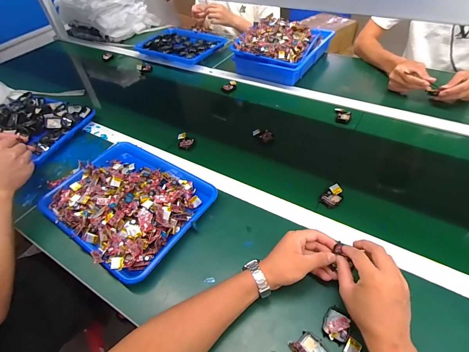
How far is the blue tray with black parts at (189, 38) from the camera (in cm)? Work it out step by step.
Edge pixels: (134, 48), (227, 40)
Physical size ~ 39.4 cm
Size in the image = sqrt((227 - 134)**2 + (48 - 40)**2) = 93 px
Focal length ~ 270 px
Depth = focal length * physical size / size in the image = 270 * 39.4 / 93 = 114.4 cm
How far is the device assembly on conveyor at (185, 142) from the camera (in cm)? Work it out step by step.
Edge pixels: (185, 132), (185, 150)
Physical size ~ 4.8 cm
Size in the image = 150 - 132 = 18 px
Depth = focal length * physical size / size in the image = 270 * 4.8 / 18 = 72.0 cm
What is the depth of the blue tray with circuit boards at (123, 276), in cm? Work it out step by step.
Edge pixels: (166, 161), (84, 251)
Physical size ~ 26.3 cm
Size in the image = sqrt((166 - 84)**2 + (251 - 161)**2) = 122 px
Depth = focal length * physical size / size in the image = 270 * 26.3 / 122 = 58.2 cm
